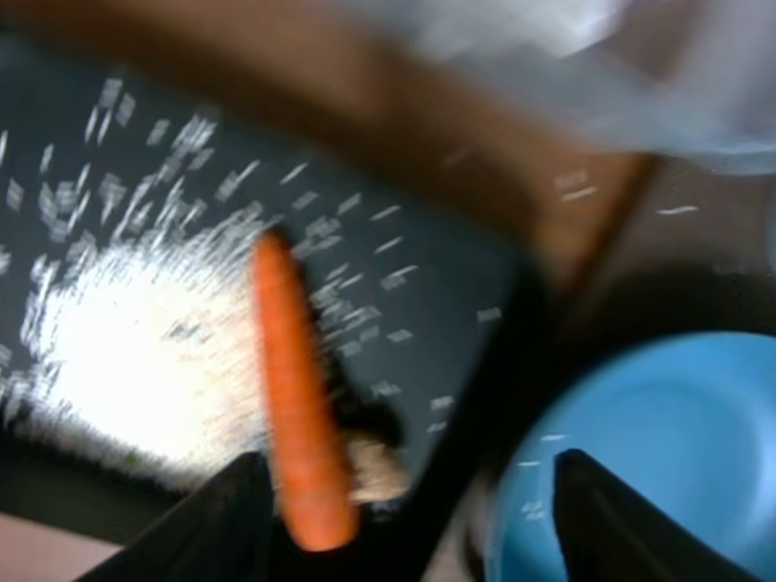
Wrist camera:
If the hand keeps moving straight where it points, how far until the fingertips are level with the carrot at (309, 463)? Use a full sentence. The forward offset of the carrot at (309, 463) from the gripper's fingertips along the gripper's pointing direction is 4 inches.
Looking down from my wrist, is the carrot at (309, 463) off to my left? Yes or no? yes
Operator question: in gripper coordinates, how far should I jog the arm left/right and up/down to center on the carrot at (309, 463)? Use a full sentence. It's 2 inches left and 4 inches down in the gripper's frame.
